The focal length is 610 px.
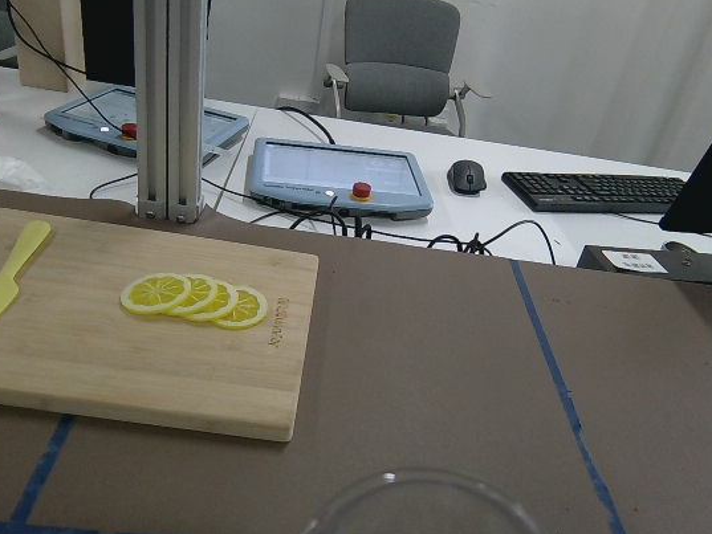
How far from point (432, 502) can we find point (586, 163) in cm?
110.9

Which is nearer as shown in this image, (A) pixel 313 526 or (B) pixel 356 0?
(A) pixel 313 526

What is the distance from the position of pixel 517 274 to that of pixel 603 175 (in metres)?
0.677

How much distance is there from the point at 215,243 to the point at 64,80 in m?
0.812

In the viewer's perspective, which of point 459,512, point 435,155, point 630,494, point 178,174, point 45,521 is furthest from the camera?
point 435,155

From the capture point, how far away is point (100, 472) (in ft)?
1.348

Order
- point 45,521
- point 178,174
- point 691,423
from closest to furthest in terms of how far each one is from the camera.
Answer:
point 45,521
point 691,423
point 178,174

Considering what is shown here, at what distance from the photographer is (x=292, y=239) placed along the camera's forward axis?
690 millimetres

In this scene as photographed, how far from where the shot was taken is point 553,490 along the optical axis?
457 millimetres

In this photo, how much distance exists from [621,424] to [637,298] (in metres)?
0.227

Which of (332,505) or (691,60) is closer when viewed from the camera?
(332,505)

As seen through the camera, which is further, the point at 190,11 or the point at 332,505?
the point at 190,11

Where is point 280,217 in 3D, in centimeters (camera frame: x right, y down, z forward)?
(-11.5, -7.5, 93.1)

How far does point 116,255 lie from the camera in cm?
58.7

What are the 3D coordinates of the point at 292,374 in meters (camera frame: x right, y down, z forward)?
(-0.051, 0.086, 0.492)

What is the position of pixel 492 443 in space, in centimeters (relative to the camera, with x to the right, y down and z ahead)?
(10.8, 14.0, 48.7)

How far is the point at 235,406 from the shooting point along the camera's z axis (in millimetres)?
455

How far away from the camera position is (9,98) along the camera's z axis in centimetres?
115.7

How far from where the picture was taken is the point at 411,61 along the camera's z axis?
229.2 centimetres

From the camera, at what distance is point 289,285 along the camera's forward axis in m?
0.592

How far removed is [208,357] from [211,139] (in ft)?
2.179

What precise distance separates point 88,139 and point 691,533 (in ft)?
3.327

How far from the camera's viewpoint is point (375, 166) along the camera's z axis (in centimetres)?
109.0
